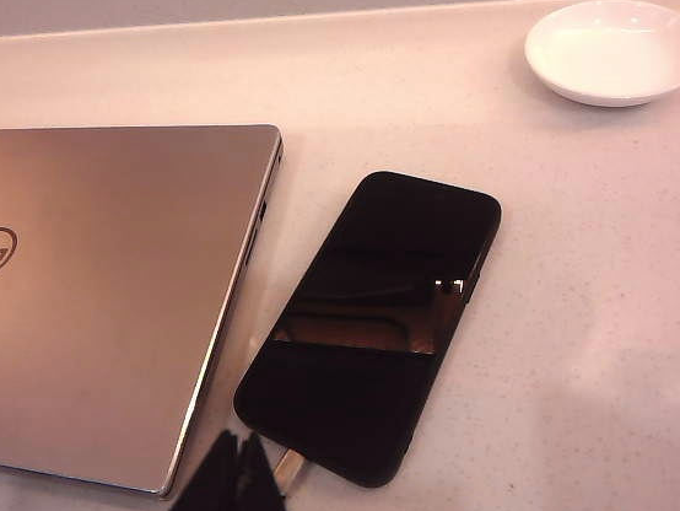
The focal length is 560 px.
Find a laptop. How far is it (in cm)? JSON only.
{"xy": [73, 259], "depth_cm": 31.7}
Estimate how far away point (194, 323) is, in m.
0.27
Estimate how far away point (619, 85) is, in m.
0.34
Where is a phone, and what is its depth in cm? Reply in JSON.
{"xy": [334, 387], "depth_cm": 25.0}
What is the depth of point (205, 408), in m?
0.27
